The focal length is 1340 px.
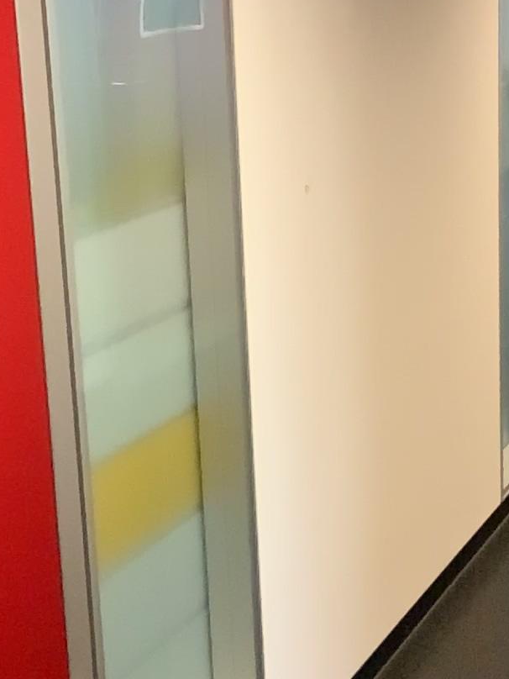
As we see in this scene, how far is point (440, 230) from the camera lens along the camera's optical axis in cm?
290

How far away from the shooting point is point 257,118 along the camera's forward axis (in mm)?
2119

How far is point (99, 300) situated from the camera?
1952mm

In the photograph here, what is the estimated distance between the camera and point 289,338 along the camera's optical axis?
226 centimetres

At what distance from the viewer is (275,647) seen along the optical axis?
236 centimetres

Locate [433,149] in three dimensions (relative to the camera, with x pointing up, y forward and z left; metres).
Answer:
(0.40, 2.82, -0.38)

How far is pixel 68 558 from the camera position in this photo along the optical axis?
1758mm

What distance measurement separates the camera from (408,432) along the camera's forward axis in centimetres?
282

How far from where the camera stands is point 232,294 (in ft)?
7.09

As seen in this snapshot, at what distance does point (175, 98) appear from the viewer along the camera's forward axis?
6.67ft
